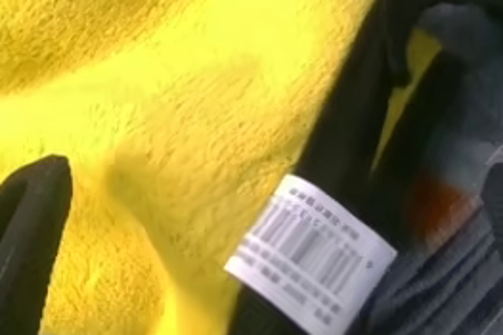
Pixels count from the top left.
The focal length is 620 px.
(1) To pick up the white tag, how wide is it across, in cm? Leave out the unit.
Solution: 2.7
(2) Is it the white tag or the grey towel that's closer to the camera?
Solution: white tag
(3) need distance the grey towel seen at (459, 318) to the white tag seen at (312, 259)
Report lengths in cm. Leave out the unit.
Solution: 6.8
